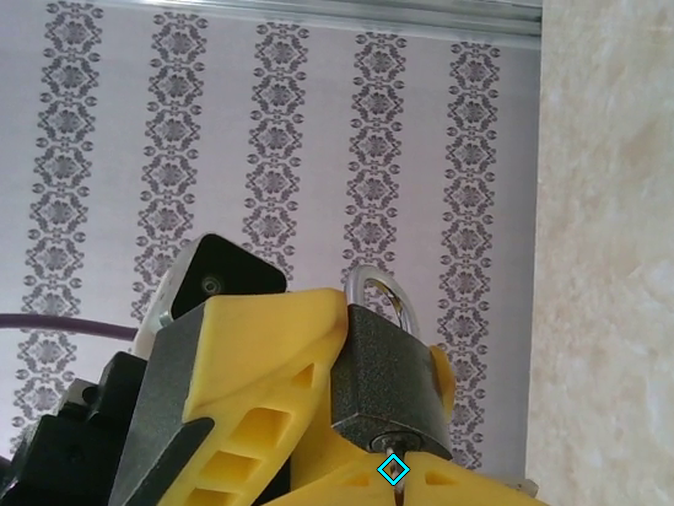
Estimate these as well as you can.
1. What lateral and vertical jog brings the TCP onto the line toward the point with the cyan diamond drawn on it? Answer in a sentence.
The gripper is lined up with the point with the cyan diamond drawn on it once it moves 0.0 inches left and 0.4 inches up.
